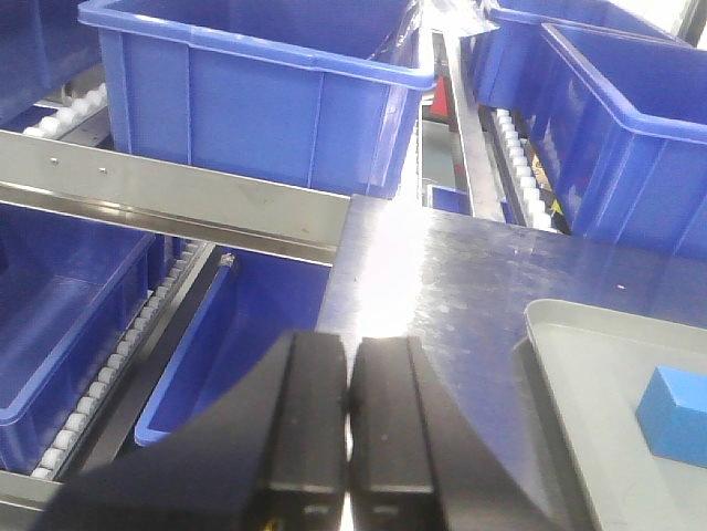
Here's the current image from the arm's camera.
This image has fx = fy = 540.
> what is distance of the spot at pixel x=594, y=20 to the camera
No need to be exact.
103 cm
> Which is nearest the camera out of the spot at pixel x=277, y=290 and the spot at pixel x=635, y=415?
The spot at pixel x=635, y=415
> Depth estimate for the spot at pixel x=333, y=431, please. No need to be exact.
8 cm
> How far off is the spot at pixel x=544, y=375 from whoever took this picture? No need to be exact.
33 cm
